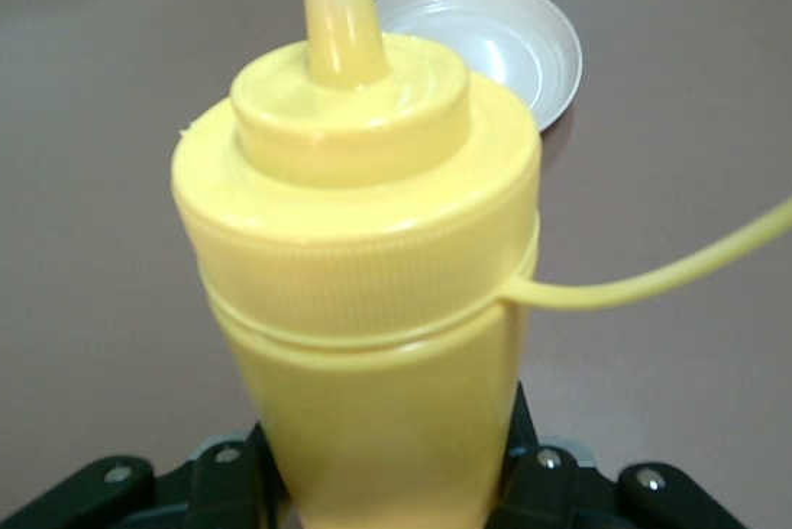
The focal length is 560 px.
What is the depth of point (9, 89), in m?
0.47
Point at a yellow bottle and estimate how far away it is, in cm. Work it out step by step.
Position in the image: (355, 192)
Endpoints: (177, 202), (536, 202)
Span in the image = 536 − 177 = 359 px
Actual span ≈ 5.0 cm
Distance = focal length × actual span / span in the image = 560 × 5.0 / 359 = 7.8 cm
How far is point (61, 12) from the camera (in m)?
0.51
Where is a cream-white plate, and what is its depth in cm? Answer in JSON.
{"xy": [506, 29], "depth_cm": 49.2}
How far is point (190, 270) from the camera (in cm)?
38.4
